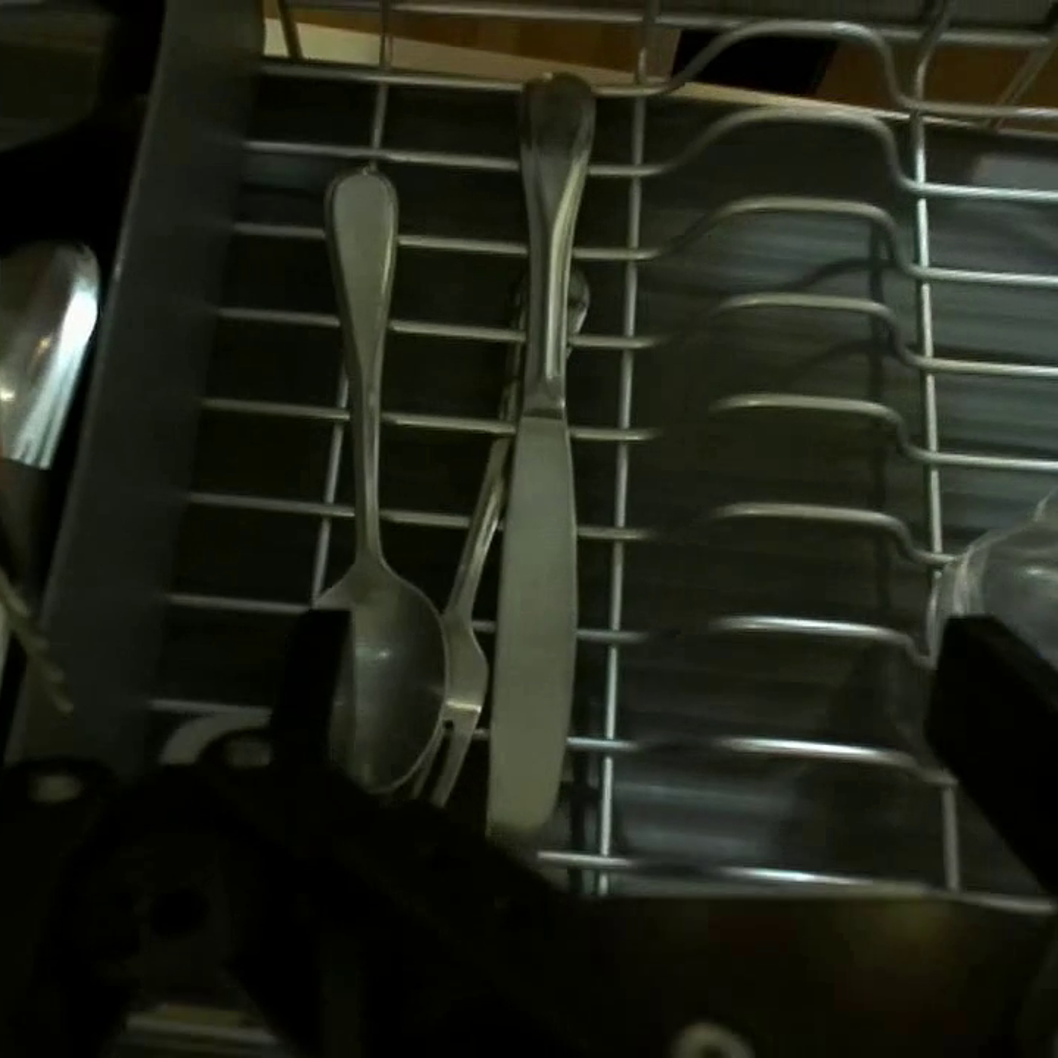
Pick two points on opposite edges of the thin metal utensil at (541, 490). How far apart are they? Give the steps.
Physical size ≈ 23.6 cm
Endpoints: (526, 842), (561, 73)
Size in the image = √((561 - 526)² + (842 - 73)²) = 770 px
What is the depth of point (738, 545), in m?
0.313
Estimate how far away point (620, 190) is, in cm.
34.4
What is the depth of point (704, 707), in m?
0.300
